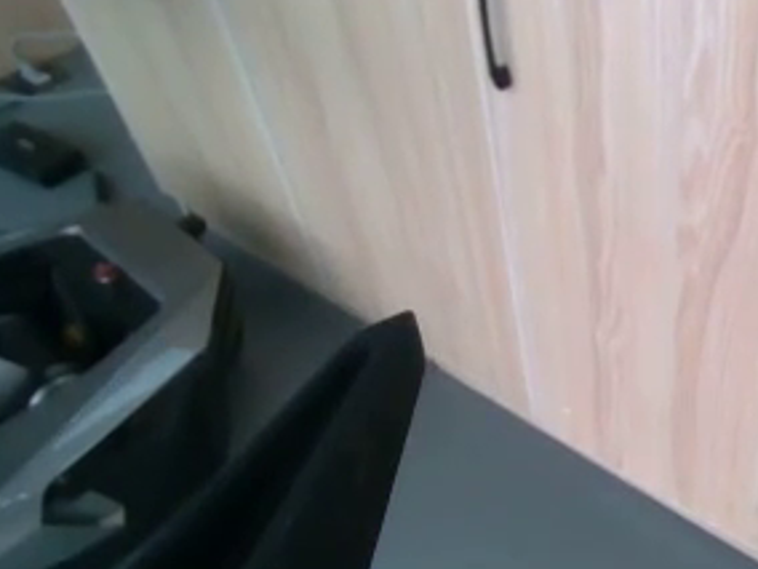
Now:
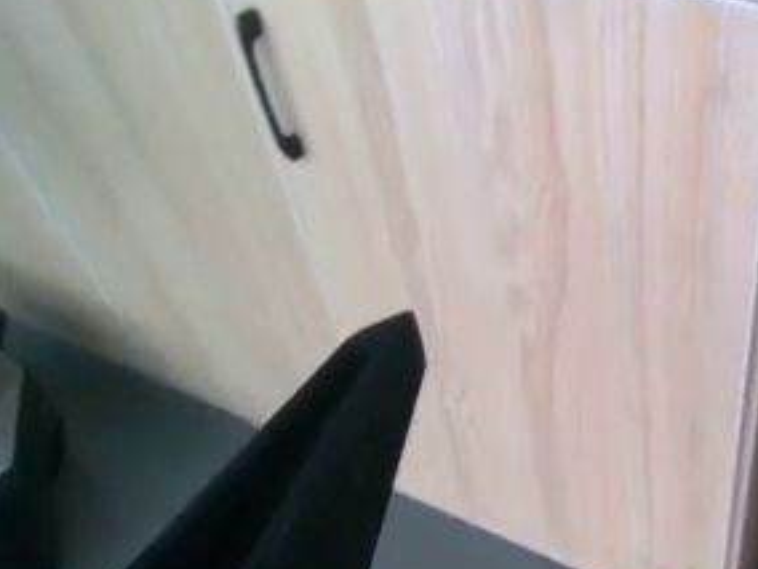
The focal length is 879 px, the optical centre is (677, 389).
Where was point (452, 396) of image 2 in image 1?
[603, 332]
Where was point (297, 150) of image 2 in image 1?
[505, 82]
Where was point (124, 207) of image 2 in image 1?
[331, 126]
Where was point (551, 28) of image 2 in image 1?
out of view
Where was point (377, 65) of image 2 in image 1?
[597, 5]
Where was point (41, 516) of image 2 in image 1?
[220, 401]
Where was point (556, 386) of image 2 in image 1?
[708, 328]
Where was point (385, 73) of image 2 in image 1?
[603, 13]
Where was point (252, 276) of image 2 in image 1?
[436, 200]
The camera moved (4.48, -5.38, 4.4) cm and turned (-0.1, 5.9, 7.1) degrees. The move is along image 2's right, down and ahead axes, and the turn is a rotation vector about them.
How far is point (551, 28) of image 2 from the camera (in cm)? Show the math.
Same point in image 1: out of view, so can't triangulate
Estimated depth: about 53.2 cm
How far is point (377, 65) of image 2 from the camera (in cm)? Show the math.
Same point in image 1: (597, 5)
Lens distortion: small
With the camera's turn undone = (597, 5) rotated by (0.1, -5.9, -7.1) degrees = (456, 15)
Shift in x = 456 - 377 = 79 px
Pixels from centre = 456 - 677 = -221 px
Depth = (focal length * move right - pixels from centre * move ahead) / shift = (879 * 4.48 - (-221) * 4.4) / 79 = (3937.92 - (-972.4)) / 79 = 4910.32 / 79 = 62.2 cm
